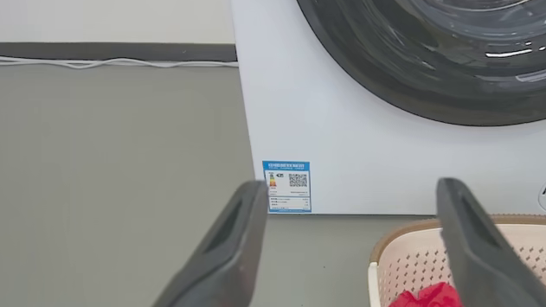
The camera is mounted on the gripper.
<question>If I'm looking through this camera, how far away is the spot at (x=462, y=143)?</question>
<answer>21.4in</answer>
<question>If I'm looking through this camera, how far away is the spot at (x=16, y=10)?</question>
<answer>46.6in</answer>
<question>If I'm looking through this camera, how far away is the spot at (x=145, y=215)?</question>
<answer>29.9in</answer>
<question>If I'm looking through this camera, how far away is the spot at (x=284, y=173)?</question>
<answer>24.9in</answer>
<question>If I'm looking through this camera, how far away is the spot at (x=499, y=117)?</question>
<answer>19.1in</answer>
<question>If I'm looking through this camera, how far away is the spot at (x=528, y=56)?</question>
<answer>17.3in</answer>
